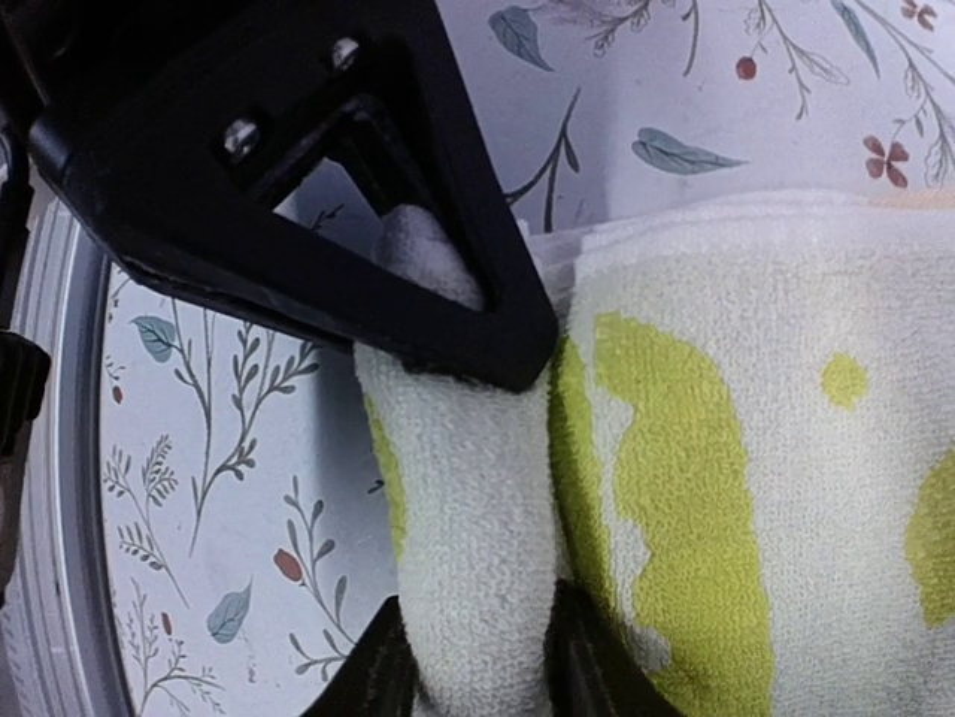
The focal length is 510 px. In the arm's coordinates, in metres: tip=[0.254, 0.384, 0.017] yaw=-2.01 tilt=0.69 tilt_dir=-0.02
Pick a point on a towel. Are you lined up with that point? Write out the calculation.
Towel: at (727, 454)
Going straight down, the gripper lands at: (486, 614)
Error right in the image ≈ 0.046 m
Error up in the image ≈ 0.031 m
Image right, in the arm's axes = (cos(yaw), sin(yaw)) = (cos(-2.01), sin(-2.01)) = (-0.425, -0.905)
Image up, in the arm's axes = (-sin(yaw), cos(yaw)) = (0.905, -0.425)
Move = error right * image right + error up * image up = 0.046 * (-0.425, -0.905) + 0.031 * (0.905, -0.425) = (0.009, -0.055) m
New position = tip + move = (0.254, 0.384) + (0.009, -0.055) = (0.263, 0.329) m
Length of the move = sqrt(0.009^2 + (-0.055)^2) = 0.056 m
Lined up (within 0.02 m)? 0.056 >= 0.02, so no
